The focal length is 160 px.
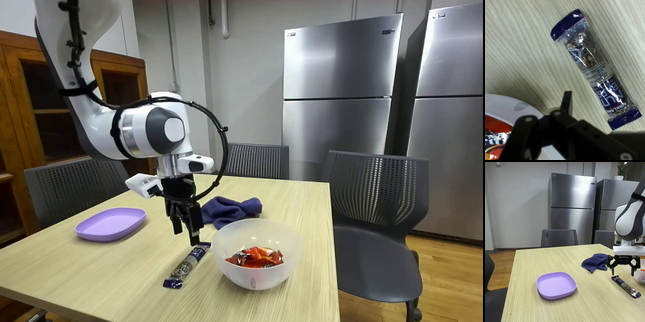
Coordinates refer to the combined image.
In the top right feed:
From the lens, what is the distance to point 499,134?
20.4cm

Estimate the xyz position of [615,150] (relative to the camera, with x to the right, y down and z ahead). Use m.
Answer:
(0.022, 0.031, 0.070)

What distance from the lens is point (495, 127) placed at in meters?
0.203

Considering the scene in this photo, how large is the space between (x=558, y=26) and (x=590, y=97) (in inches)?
4.13

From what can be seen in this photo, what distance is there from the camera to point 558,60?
0.725ft

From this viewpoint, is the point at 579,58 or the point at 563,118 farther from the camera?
the point at 579,58

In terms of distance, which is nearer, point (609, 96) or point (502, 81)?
point (609, 96)

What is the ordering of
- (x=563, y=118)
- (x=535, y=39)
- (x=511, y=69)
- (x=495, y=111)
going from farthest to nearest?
1. (x=511, y=69)
2. (x=535, y=39)
3. (x=495, y=111)
4. (x=563, y=118)

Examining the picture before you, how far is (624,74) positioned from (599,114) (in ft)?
0.234

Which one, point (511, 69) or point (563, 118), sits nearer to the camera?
point (563, 118)

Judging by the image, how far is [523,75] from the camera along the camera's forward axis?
240 millimetres

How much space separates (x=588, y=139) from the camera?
3.13 inches

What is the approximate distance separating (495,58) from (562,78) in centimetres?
9.6

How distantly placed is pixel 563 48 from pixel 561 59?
0.62 inches

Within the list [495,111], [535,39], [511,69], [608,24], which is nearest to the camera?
[495,111]

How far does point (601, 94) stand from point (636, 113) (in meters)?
0.058

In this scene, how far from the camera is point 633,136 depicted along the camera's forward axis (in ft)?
0.285

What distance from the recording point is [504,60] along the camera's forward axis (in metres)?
0.238

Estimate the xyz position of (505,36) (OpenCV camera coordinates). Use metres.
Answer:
(-0.077, -0.058, 0.224)

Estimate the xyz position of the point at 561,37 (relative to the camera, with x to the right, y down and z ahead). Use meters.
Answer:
(-0.004, -0.051, 0.196)

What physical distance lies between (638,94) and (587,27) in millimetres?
114

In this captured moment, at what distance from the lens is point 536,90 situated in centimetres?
24.5

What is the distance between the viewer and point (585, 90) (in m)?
0.228
